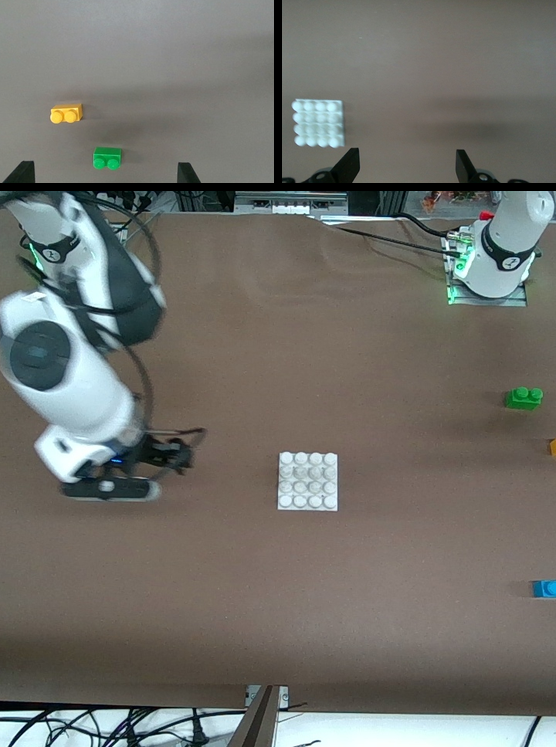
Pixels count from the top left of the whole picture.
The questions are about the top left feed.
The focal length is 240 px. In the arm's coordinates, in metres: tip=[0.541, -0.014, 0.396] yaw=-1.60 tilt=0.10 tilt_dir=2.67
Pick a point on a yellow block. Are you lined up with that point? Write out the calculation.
Yellow block: pixel (66, 113)
Where the gripper would land: (125, 71)
Error right in the image ≈ -0.129 m
Error up in the image ≈ -0.082 m
Image right, in the arm's axes = (cos(yaw), sin(yaw)) = (cos(-1.60), sin(-1.60)) = (-0.029, -1.000)
Image up, in the arm's axes = (-sin(yaw), cos(yaw)) = (1.000, -0.029)
Move = error right × image right + error up × image up = -0.129 × (-0.029, -1.000) + (-0.082) × (1.000, -0.029) = (-0.078, 0.131) m
Goal = tip + move = (0.541, -0.014) + (-0.078, 0.131) = (0.463, 0.117) m
Length of the move = √((-0.078)² + 0.131²) = 0.152 m
Lined up (within 0.02 m)? 0.152 ≥ 0.02, so no
